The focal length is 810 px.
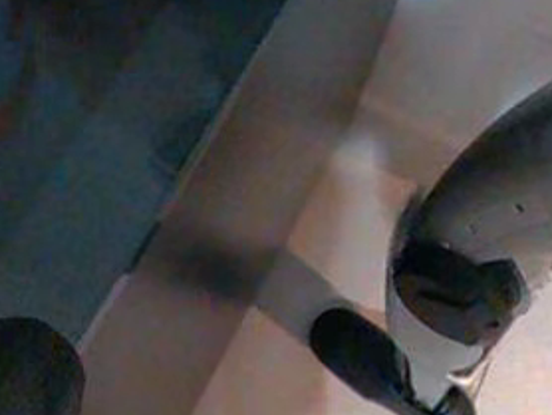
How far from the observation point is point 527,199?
1.353 feet

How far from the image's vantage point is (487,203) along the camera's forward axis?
0.448 m

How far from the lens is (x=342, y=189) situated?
956 mm

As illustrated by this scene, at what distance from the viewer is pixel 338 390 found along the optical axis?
87.2 cm

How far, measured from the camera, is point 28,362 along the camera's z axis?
0.088 m

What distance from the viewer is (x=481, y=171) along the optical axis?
45.2 centimetres

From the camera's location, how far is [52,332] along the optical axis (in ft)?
0.324
